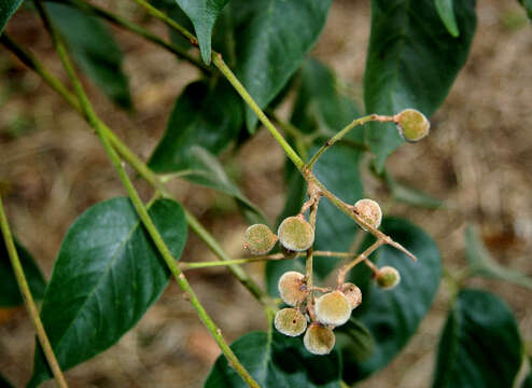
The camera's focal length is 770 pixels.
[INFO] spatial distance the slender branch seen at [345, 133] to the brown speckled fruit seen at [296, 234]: 0.03 meters
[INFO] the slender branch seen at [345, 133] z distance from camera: 0.21 meters
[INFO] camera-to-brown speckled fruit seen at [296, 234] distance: 0.20 meters
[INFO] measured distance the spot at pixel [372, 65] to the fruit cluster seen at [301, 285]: 0.09 meters
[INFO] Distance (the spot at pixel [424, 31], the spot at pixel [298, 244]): 0.10 meters
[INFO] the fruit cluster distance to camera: 0.21 meters
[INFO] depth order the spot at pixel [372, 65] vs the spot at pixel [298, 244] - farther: The spot at pixel [372, 65]
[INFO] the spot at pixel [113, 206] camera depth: 0.26 meters
